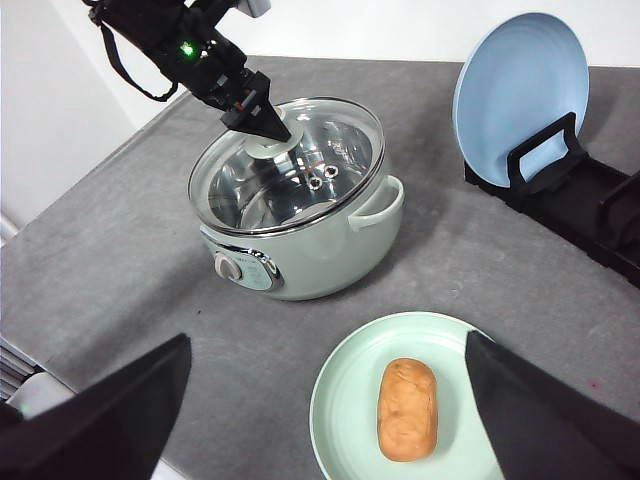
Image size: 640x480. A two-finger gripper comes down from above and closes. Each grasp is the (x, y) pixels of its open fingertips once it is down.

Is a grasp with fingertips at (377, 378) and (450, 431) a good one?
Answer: Yes

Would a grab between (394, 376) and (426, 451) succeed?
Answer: No

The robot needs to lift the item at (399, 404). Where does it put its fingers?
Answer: [[370, 410], [451, 412]]

